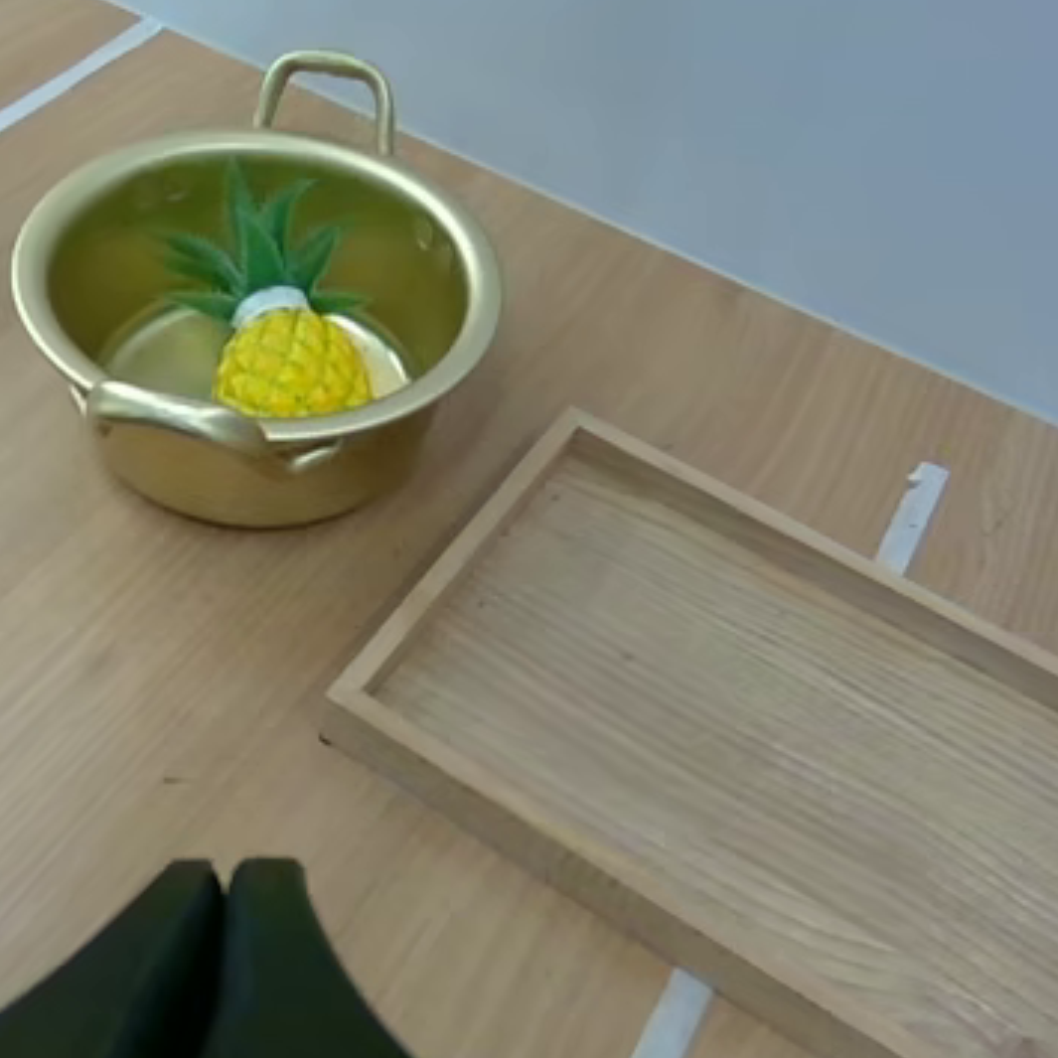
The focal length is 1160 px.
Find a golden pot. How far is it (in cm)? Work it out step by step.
Pixel: (93, 278)
Edge pixels: (170, 139), (381, 492)
Span in pixels = sqrt((381 - 170)**2 + (492 - 139)**2) = 411 px
Physical span ~ 15.6 cm
Depth = focal length * physical span / span in pixels = 1160 * 15.6 / 411 = 44.0 cm
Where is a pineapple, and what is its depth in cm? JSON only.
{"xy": [290, 362], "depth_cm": 38.4}
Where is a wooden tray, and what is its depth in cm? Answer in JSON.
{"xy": [934, 850], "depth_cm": 35.1}
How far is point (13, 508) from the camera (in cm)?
41.0
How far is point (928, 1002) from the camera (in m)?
0.322
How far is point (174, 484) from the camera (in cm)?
39.0
